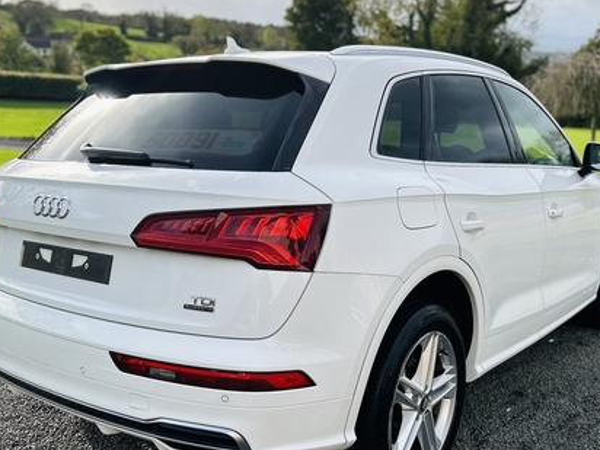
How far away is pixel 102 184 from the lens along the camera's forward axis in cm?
263

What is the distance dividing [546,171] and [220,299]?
2.51 meters

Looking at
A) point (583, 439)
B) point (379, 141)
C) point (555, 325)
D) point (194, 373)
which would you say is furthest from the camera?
point (555, 325)

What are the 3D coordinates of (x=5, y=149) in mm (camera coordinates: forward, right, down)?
(22259, -8932, -2286)

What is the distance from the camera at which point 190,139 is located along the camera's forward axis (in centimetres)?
276

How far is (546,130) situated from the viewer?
4523 millimetres

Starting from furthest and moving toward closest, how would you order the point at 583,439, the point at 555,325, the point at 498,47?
the point at 498,47 > the point at 555,325 > the point at 583,439

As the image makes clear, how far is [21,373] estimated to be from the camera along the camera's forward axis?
2803mm

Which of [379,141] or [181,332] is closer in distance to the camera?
[181,332]

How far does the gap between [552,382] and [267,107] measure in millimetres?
2782

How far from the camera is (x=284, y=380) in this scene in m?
2.39

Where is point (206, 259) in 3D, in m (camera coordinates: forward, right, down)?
(2.42, -0.31, 0.12)

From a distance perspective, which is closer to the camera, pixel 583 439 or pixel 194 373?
pixel 194 373

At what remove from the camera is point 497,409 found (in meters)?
4.01

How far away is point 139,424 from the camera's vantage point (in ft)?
8.14

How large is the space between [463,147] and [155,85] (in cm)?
146

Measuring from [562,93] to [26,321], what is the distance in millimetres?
31918

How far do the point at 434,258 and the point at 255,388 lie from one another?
3.18 feet

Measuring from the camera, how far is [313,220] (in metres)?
2.44

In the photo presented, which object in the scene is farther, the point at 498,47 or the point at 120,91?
the point at 498,47

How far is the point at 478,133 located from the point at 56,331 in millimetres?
2223

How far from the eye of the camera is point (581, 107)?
31.7 m

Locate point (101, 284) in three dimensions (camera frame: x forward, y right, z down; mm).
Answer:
(2620, -715, 215)
